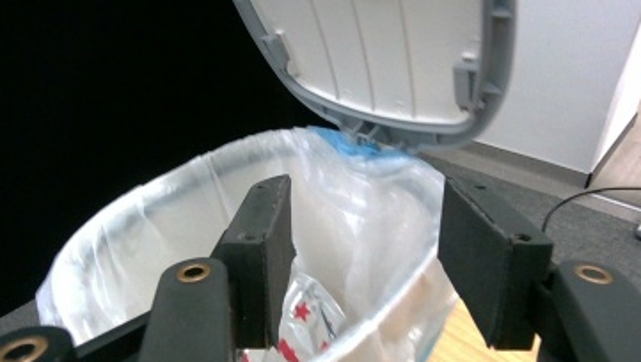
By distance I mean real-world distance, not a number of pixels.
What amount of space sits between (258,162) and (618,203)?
1.69 metres

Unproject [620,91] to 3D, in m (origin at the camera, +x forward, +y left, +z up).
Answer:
(1.435, -1.152, 0.344)

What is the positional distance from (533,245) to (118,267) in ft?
0.78

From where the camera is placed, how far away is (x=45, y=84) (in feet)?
2.52

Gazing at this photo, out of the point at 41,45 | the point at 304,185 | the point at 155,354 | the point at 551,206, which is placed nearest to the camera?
the point at 155,354

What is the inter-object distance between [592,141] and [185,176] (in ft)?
5.57

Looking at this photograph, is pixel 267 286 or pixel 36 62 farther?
pixel 36 62

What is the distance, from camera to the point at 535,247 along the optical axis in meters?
0.07

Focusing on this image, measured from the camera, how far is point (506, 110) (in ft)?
5.46

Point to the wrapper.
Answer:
(308, 325)

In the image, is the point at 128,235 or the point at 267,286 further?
the point at 128,235

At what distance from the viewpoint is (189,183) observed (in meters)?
0.28

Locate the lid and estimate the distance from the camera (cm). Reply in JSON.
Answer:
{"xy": [375, 43], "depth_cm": 22.8}

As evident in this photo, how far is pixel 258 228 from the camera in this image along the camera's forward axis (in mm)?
78

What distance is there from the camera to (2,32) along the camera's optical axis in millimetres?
698

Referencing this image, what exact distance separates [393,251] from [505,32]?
0.15 m

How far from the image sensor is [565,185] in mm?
1603

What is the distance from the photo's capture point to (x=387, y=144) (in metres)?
0.27

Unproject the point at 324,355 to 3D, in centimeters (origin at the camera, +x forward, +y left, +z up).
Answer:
(14.5, -0.1, -6.6)
